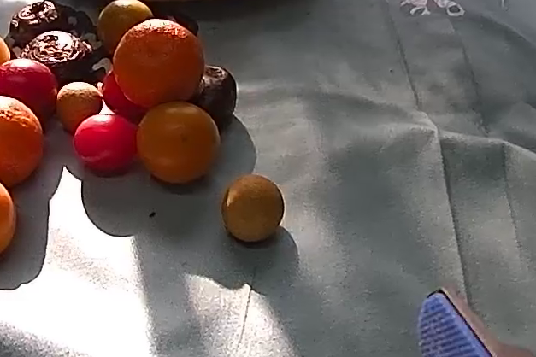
Approaching the red fruit located at 103,140 to sweep it over to the dark brown fruit located at 217,94: come at it from the left or right, in camera terms? -> Left.
Shifting my gaze from the red fruit located at 103,140 to the dark brown fruit located at 217,94 in this shot, do my eyes move left or right? -> Right.
